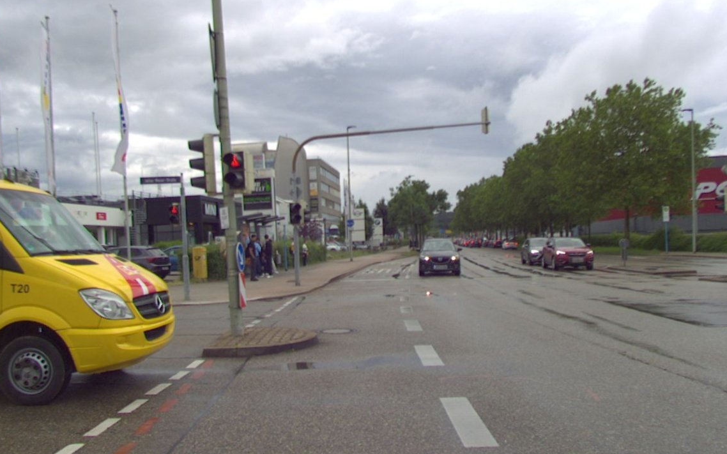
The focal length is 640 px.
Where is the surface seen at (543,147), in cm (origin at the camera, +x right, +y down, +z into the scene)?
(2001, -855, 7202)

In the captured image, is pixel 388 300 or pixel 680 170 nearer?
pixel 388 300

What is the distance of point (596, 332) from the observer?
918cm

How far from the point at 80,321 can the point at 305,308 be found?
886 centimetres

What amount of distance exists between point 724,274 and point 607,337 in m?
14.8

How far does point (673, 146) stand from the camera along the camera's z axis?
5127cm

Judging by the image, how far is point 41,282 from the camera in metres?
5.95

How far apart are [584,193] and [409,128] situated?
34251 mm

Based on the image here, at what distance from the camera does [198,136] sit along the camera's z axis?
924 centimetres

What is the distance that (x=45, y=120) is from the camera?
2300 cm

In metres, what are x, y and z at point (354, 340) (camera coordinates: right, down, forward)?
(-0.13, 1.59, 9.10)

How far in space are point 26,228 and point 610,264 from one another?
93.3 ft

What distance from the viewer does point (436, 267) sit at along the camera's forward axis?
2820 centimetres

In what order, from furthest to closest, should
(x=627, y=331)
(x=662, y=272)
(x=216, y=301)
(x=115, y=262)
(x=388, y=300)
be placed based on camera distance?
(x=662, y=272) → (x=216, y=301) → (x=388, y=300) → (x=627, y=331) → (x=115, y=262)

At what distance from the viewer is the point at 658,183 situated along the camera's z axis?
50771 millimetres

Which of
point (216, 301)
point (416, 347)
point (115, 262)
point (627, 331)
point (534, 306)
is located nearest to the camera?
point (115, 262)

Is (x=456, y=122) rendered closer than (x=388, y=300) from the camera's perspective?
No

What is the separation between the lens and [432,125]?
22.8 metres

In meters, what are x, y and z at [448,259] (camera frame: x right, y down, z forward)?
(3.71, 1.41, 28.19)

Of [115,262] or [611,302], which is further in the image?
[611,302]

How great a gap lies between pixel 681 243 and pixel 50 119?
4803 cm

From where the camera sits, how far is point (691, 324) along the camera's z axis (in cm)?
1000

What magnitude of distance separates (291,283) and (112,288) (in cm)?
1735
